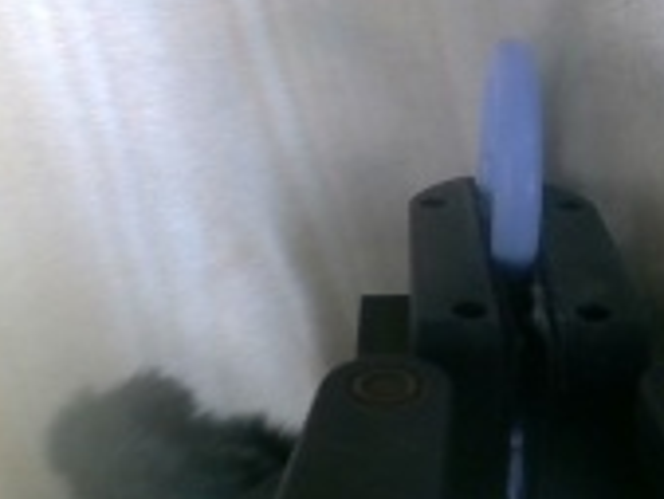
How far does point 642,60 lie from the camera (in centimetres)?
9.9

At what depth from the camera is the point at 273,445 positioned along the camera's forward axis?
11.9cm

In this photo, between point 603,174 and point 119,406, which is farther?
point 119,406

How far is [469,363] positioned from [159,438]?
2.45 inches

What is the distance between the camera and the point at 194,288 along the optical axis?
0.422 feet

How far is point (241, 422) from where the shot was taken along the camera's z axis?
124 millimetres

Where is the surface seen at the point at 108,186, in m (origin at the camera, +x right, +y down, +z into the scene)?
(-0.032, -0.009, 0.127)

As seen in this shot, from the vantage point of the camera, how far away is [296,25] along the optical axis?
0.110 metres

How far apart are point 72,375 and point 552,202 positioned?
0.086m

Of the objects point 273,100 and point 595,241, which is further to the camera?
point 273,100

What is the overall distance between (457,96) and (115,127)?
4.9 cm

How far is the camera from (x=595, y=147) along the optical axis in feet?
0.335

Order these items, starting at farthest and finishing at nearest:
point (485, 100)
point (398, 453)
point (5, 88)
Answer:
point (5, 88) → point (485, 100) → point (398, 453)

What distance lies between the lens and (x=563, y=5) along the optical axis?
99 millimetres

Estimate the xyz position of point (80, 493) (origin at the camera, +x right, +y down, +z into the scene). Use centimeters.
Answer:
(-4.0, 3.9, 14.4)

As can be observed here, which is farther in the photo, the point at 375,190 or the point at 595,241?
the point at 375,190

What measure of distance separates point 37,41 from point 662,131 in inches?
3.34

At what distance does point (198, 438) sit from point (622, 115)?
7.1 cm

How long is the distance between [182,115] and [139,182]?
0.041ft

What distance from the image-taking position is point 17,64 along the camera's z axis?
0.405ft

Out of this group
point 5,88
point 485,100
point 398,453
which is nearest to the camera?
point 398,453

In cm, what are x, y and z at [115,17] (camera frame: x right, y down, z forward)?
(-2.9, -3.1, 11.7)

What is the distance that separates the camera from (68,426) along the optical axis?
0.466 ft
